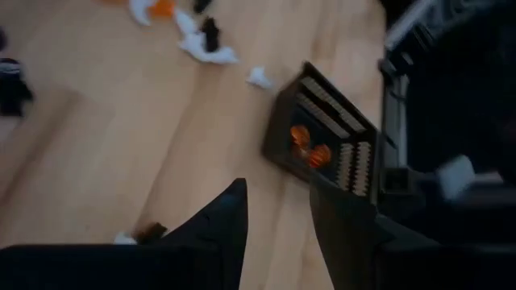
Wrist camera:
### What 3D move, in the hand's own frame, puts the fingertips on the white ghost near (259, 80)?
left 0.012m, then up 0.026m, then forward 0.204m

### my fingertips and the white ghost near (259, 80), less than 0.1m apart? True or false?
false

